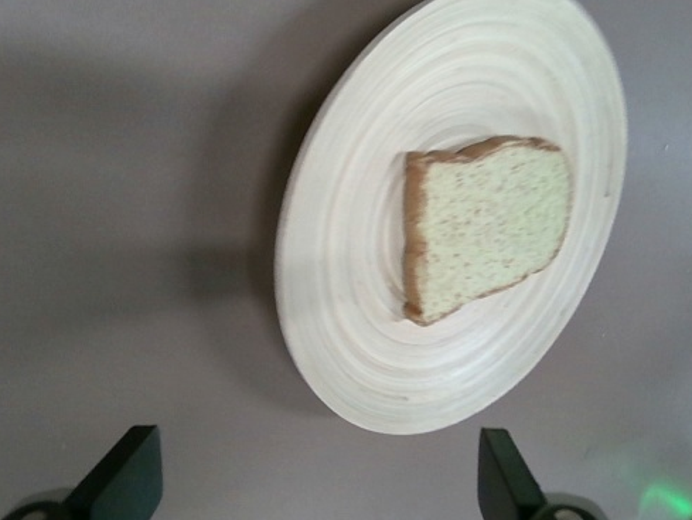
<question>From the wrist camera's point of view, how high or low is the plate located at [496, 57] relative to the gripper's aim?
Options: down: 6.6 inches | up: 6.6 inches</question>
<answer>up: 6.6 inches</answer>
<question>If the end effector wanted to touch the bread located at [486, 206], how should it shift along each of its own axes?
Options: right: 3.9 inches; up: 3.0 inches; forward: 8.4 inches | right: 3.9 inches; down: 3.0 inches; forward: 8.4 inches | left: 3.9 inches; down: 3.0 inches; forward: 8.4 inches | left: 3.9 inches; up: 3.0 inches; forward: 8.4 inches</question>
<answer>right: 3.9 inches; up: 3.0 inches; forward: 8.4 inches</answer>
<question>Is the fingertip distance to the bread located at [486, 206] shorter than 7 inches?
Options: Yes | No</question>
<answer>No</answer>
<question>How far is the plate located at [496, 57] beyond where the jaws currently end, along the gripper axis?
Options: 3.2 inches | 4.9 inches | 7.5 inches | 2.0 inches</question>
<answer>7.5 inches</answer>
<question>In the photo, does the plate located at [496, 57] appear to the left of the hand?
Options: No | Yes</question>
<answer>No</answer>
